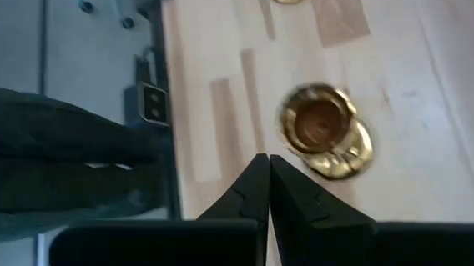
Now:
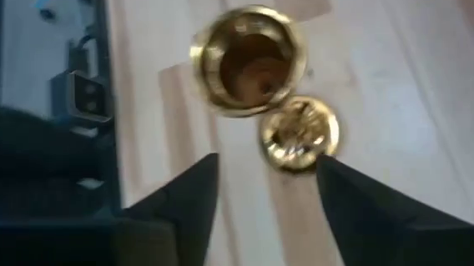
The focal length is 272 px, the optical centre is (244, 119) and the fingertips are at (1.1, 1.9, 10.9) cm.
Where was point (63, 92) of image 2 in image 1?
[135, 102]
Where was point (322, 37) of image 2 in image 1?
[359, 57]
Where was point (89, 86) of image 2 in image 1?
[154, 95]
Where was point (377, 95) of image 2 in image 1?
[407, 112]
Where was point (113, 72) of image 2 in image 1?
[170, 81]
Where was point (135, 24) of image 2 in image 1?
[189, 39]
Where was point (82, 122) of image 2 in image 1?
[148, 126]
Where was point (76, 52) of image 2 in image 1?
[141, 65]
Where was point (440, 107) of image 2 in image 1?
[463, 124]
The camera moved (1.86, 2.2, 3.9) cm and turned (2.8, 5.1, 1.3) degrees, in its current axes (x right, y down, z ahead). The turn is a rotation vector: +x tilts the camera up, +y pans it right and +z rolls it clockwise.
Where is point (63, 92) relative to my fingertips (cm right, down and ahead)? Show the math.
In image 1: (135, 102)
Lens distortion: small
Corrected for the turn = (135, 102) rotated by (-2.8, -5.1, -1.3) degrees = (106, 118)
Parallax in x = 106 - 63 = 43 px
Pixels from centre = 106 - 244 = -138 px
Depth = (focal length * move right - pixels from centre * move ahead) / parallax = (272 * 1.86 - (-138) * 3.9) / 43 = (505.92 - (-538.2)) / 43 = 1044.12 / 43 = 24.3 cm
Right of the camera ≈ -16.5 cm
Down from the camera ≈ -2.4 cm
From the fingertips = (right, down, depth) - fingertips = (-16.5, -2.4, 24.3) - (1.1, 1.9, 10.9) = (-17.6, -4.3, 13.4) cm
If I closed now, would that point be between the fingertips? no
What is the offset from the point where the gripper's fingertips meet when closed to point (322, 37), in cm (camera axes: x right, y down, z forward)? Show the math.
In image 1: (359, 57)
Lens distortion: small
Corrected for the turn = (359, 57) rotated by (-2.8, -5.1, -1.3) degrees = (329, 70)
Parallax in y = 70 - 37 = 33 px
Pixels from centre = 70 - 119 = -49 px
Depth = (focal length * move down - pixels from centre * move ahead) / parallax = (272 * 2.2 - (-49) * 3.9) / 33 = (598.4 - (-191.1)) / 33 = 789.5 / 33 = 23.9 cm
Right of the camera = (x - centre x) * depth / focal length = (322 - 244) * 23.9 / 272 = 6.9 cm
Down from the camera = (y - centre y) * depth / focal length = (37 - 119) * 23.9 / 272 = -7.2 cm
From the fingertips = (right, down, depth) - fingertips = (6.9, -7.2, 23.9) - (1.1, 1.9, 10.9) = (5.8, -9.1, 13.0) cm
If I closed now, would that point be between the fingertips? no
